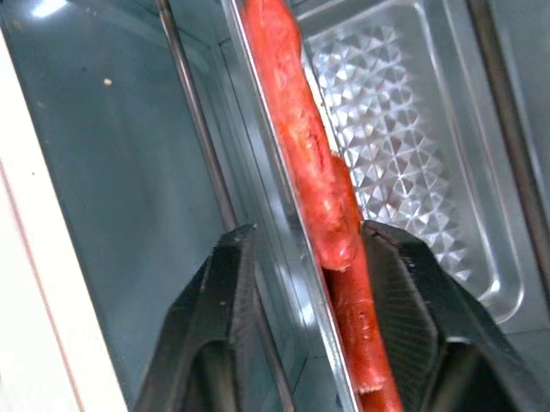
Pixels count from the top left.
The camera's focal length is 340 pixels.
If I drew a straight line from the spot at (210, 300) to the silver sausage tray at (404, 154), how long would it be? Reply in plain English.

The spot at (210, 300) and the silver sausage tray at (404, 154) are 252 millimetres apart.

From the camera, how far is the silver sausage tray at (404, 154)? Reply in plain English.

The camera is separated from the silver sausage tray at (404, 154) by 278 millimetres.

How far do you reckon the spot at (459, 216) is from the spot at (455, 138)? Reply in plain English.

Going straight from the spot at (459, 216) to the spot at (455, 138) covers 62 millimetres.

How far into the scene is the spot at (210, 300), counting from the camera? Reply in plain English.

The scene depth at the spot at (210, 300) is 65 millimetres.

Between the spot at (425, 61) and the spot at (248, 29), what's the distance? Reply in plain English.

distance from the spot at (425, 61) to the spot at (248, 29) is roughly 209 millimetres

